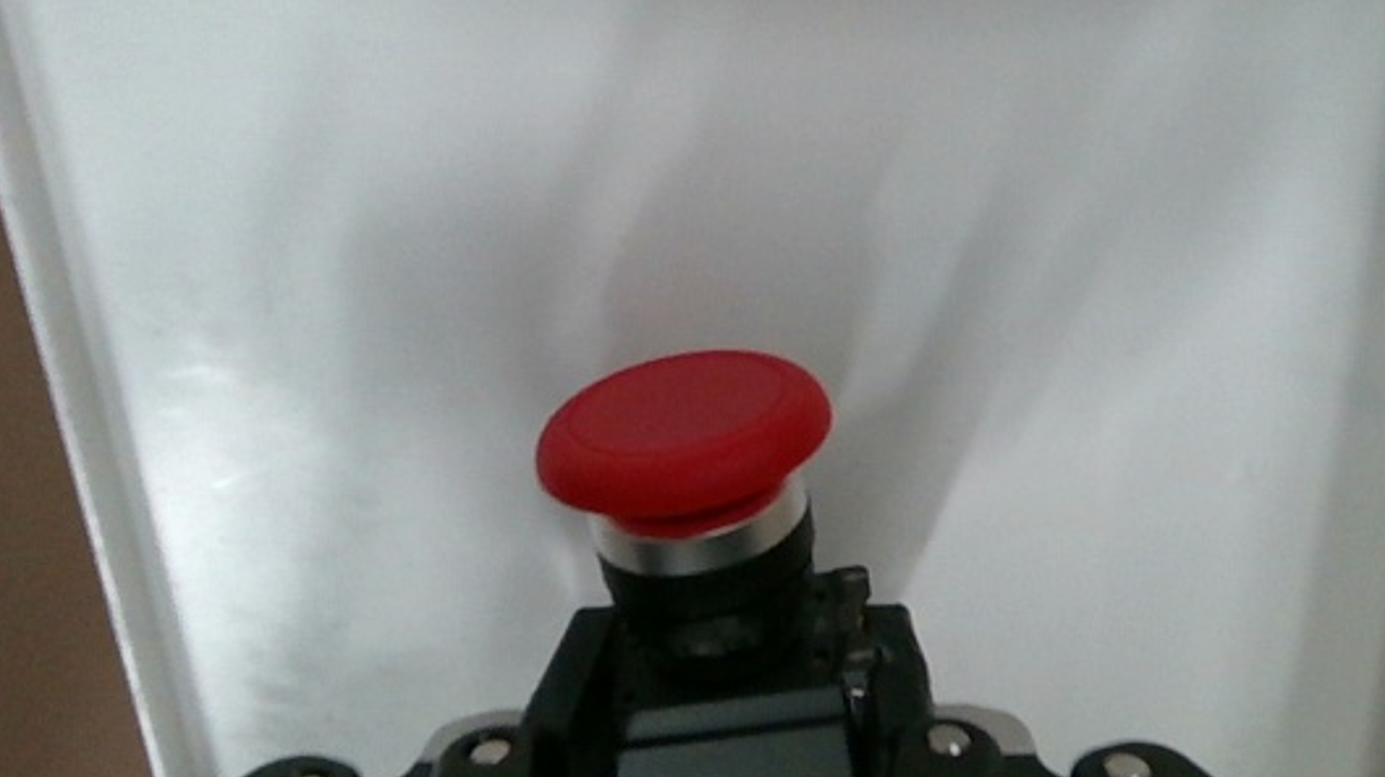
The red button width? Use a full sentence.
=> Edge to edge, the red button spans 0.037 metres.
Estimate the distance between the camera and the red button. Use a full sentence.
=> The range from the camera to the red button is 0.131 metres.
